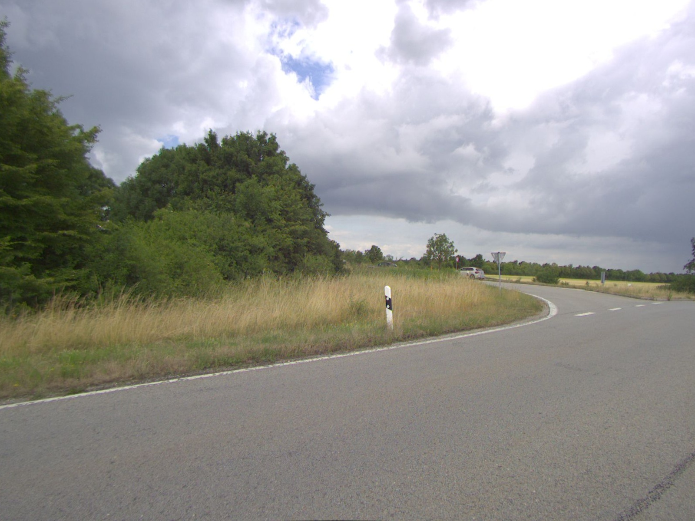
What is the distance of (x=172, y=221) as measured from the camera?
19069 mm

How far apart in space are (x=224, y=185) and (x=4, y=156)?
55.2 ft

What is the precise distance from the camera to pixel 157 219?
61.9 feet

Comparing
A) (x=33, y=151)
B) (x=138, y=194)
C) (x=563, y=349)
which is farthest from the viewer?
(x=138, y=194)

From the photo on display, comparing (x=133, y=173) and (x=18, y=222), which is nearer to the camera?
(x=18, y=222)

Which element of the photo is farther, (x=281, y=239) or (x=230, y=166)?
(x=230, y=166)

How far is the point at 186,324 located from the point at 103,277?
377cm

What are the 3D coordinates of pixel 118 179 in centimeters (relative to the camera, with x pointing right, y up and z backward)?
(-1808, 613, -3334)

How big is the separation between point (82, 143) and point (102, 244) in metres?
2.85

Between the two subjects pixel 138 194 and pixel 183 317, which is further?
pixel 138 194

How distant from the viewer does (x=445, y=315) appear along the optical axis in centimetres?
1122

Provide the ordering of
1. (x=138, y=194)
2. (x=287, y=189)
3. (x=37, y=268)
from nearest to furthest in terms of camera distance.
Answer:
(x=37, y=268) → (x=287, y=189) → (x=138, y=194)

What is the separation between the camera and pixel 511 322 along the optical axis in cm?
1124

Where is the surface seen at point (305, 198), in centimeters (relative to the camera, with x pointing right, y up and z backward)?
(-304, 428, -3047)

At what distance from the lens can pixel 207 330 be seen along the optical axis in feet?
26.7

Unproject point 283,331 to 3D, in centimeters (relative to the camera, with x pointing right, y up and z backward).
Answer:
(-131, -140, -872)

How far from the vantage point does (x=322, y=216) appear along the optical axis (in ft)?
111

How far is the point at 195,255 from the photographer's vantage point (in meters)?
14.7

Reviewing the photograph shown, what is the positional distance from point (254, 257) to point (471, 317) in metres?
12.3

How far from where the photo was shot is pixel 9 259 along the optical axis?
1049cm

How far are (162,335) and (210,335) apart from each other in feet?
2.74

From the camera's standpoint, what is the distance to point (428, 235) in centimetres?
6817

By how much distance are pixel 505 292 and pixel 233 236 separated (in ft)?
45.8
